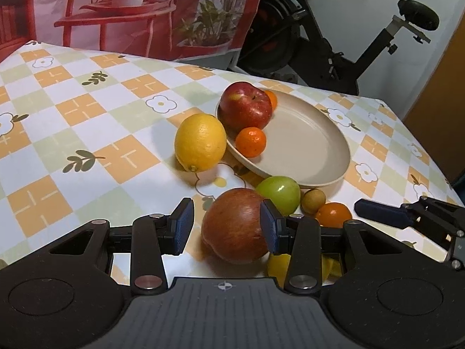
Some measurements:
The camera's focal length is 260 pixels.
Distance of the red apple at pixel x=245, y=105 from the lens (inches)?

approximately 12in

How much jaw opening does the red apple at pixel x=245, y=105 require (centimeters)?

approximately 7cm

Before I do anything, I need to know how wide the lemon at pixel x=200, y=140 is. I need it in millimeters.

approximately 52mm

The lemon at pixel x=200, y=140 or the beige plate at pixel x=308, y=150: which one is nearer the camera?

the lemon

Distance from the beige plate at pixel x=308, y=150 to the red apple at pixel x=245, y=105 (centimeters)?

approximately 12cm

